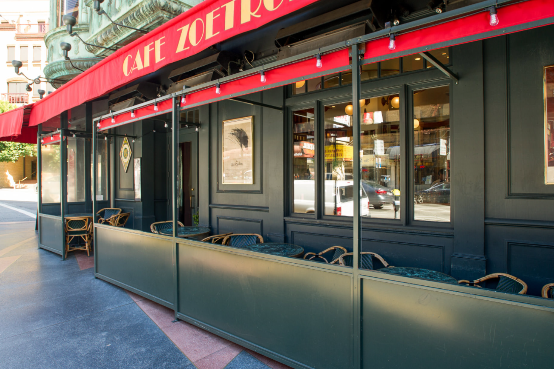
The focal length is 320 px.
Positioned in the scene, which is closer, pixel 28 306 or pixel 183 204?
pixel 28 306

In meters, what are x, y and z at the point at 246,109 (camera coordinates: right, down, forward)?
(-0.53, -1.36, 5.80)

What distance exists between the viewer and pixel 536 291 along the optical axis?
9.80 feet

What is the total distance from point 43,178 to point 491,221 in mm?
11133

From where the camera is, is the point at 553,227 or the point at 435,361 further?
the point at 553,227

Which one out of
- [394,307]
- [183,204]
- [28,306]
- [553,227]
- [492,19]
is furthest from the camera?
[183,204]

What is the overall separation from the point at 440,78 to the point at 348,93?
1.27 m

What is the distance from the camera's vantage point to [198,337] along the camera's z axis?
12.1 feet

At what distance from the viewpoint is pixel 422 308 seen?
6.95 feet

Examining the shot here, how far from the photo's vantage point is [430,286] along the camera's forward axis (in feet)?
6.85

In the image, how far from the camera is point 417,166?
12.5ft

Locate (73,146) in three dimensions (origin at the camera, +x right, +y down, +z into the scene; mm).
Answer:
(-6048, -1147, 9883)

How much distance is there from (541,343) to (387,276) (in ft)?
2.97

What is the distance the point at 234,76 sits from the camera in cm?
328

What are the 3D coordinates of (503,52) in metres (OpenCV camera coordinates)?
(2.27, -1.32, 3.08)

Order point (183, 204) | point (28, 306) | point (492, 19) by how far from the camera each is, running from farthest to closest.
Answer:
point (183, 204)
point (28, 306)
point (492, 19)

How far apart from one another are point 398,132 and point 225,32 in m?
2.38

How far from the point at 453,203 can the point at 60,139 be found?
8.20 m

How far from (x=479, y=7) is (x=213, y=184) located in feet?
17.6

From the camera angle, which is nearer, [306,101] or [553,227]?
[553,227]

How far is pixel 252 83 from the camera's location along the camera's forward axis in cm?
322

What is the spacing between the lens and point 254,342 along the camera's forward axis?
10.4 ft

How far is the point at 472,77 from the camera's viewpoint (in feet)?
10.7
